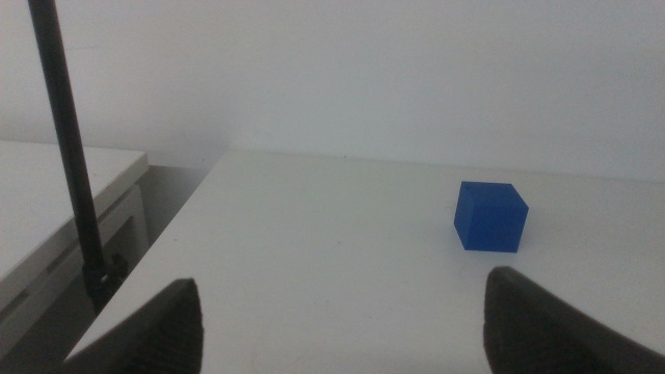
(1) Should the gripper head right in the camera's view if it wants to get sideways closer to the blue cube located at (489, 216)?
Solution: yes
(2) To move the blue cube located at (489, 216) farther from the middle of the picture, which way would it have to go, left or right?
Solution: right
